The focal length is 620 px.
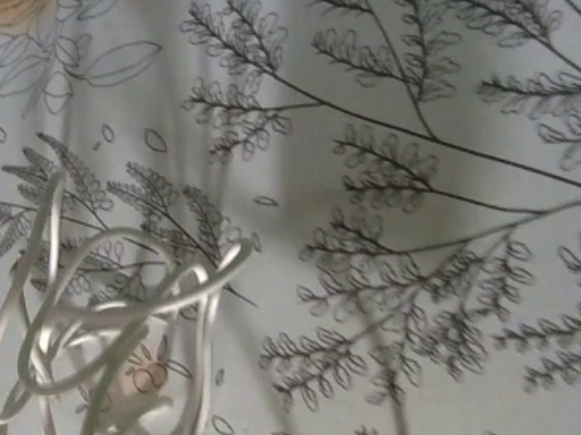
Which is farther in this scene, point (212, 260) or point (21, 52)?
point (21, 52)

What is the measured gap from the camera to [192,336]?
0.123m

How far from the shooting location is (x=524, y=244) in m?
0.103

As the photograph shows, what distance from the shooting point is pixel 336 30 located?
0.118 m

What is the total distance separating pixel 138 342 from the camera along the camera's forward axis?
0.417ft

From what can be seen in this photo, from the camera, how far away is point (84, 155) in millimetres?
138

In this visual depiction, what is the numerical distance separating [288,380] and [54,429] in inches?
2.35

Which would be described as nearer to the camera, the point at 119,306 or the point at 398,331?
the point at 398,331

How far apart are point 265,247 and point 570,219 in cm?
5.1

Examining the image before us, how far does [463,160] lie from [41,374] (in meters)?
0.100

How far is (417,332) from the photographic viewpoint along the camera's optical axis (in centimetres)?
10.7

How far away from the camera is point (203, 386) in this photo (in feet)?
0.397

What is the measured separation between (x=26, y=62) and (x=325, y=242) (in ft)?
0.292

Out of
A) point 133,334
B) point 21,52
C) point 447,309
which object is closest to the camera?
point 447,309

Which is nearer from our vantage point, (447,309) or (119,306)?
(447,309)

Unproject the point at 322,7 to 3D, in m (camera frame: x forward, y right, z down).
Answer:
(0.119, 0.006, -0.039)

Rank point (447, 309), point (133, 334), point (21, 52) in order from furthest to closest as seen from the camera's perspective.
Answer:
point (21, 52) > point (133, 334) > point (447, 309)

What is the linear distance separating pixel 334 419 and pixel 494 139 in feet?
0.180

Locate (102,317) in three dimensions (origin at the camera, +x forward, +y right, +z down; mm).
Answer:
(128, -40, 21)

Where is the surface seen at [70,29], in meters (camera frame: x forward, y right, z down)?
(0.143, -0.052, -0.044)

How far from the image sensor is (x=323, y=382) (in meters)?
0.112

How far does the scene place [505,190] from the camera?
104 millimetres
